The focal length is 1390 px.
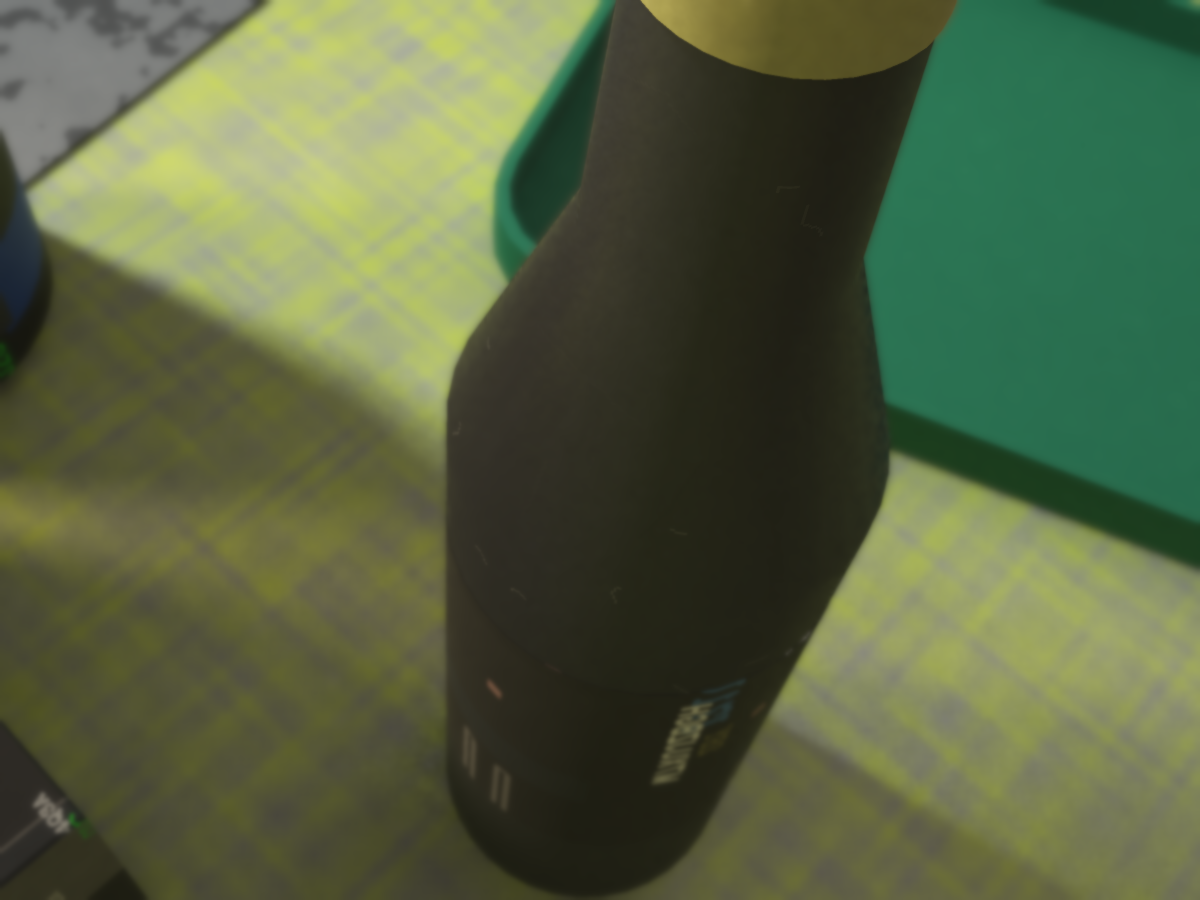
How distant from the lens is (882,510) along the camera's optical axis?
0.344 meters

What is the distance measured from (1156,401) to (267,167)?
0.246m

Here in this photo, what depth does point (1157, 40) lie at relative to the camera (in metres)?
0.438

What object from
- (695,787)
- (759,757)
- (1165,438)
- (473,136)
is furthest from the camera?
(473,136)

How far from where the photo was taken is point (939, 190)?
39.7cm

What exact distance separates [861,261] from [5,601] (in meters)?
0.235

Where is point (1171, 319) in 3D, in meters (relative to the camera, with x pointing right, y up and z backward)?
(0.156, 0.036, -0.380)

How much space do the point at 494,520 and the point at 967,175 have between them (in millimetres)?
271

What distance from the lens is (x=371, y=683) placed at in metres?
0.308

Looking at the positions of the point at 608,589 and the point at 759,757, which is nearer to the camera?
the point at 608,589

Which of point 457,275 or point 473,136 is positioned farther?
point 473,136

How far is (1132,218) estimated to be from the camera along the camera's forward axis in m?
0.398

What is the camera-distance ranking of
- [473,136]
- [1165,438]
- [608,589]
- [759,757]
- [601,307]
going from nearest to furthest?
1. [601,307]
2. [608,589]
3. [759,757]
4. [1165,438]
5. [473,136]

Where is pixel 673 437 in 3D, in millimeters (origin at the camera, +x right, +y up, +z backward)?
(8, 1, -153)

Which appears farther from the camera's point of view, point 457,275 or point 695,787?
point 457,275

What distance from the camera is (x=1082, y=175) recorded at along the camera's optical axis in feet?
1.329

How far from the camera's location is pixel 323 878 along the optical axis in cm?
28.6

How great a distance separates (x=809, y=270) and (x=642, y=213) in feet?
0.057

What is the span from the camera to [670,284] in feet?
0.455

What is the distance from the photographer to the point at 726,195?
0.127m

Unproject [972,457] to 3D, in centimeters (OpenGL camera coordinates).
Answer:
(9.2, -0.2, -34.3)

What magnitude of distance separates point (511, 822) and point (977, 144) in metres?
0.252

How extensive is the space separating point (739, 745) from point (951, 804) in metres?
0.099
